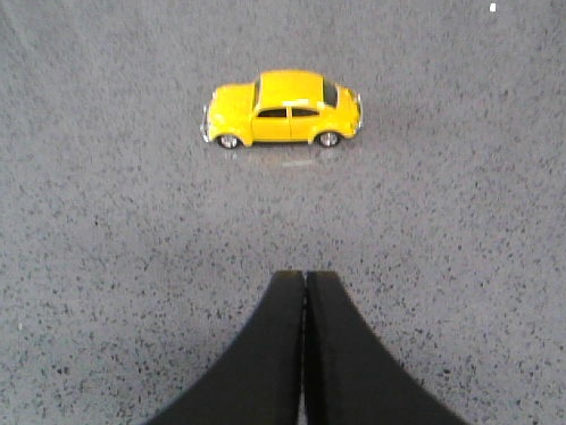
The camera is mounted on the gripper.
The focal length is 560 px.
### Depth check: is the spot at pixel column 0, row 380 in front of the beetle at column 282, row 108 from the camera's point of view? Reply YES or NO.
YES

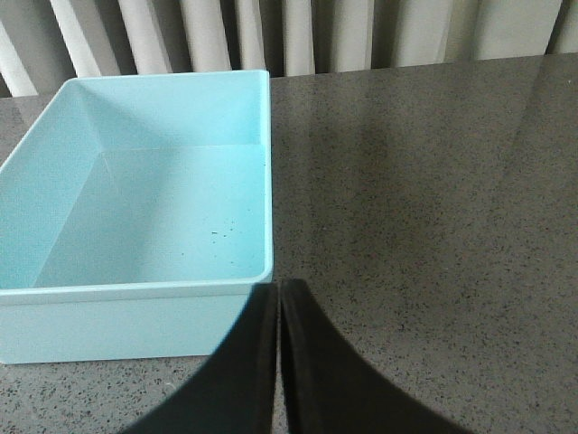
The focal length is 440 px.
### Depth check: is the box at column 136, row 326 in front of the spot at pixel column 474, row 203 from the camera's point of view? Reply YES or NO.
YES

